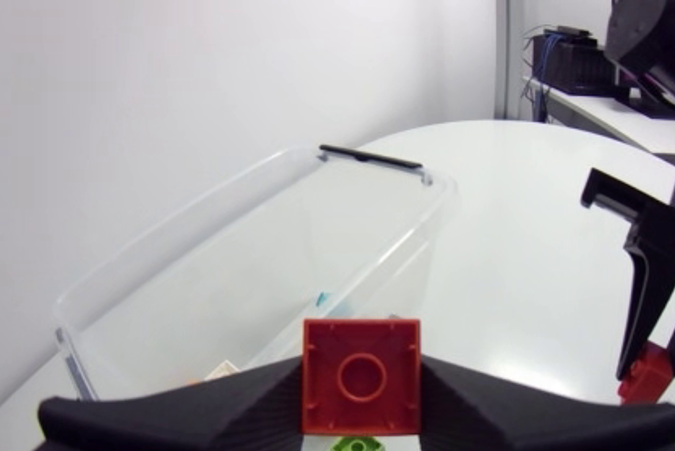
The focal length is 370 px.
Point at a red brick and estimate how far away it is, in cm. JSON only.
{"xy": [363, 378], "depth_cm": 9.7}
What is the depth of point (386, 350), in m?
0.10
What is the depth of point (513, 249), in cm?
47.1
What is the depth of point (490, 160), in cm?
68.9
